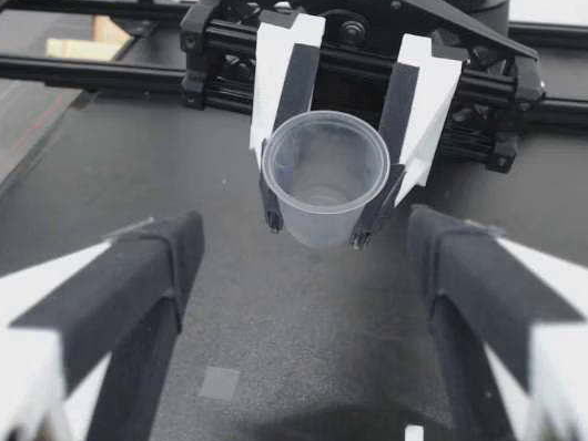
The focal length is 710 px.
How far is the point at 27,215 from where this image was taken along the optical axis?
514 mm

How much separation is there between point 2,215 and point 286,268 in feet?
0.712

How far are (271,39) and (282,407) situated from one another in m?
0.192

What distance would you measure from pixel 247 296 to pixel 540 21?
0.554 meters

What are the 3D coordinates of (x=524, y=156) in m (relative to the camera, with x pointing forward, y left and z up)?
(0.586, -0.190, 0.053)

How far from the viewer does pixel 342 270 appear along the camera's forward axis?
18.28 inches

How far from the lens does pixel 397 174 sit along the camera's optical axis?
26.7 centimetres

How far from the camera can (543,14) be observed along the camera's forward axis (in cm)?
82.9

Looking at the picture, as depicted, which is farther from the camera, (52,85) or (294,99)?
(52,85)

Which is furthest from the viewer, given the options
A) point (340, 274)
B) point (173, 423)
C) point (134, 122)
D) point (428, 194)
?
point (134, 122)

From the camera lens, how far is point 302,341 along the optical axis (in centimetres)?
41.2

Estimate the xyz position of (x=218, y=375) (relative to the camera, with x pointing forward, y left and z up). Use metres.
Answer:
(0.391, 0.042, -0.086)

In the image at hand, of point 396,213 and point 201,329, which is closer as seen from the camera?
point 201,329

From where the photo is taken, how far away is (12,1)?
832mm

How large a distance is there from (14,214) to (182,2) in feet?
1.308

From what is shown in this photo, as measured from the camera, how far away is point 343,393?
38.1 cm

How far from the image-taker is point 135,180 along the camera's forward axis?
55.2 cm

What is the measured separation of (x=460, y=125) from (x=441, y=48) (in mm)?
49

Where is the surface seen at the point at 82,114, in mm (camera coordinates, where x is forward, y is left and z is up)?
(643, 192, 96)

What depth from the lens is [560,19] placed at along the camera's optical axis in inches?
32.30

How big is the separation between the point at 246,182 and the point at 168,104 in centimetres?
15.6

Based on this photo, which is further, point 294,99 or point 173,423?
point 173,423

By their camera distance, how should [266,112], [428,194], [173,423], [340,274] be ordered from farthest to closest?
1. [428,194]
2. [340,274]
3. [173,423]
4. [266,112]
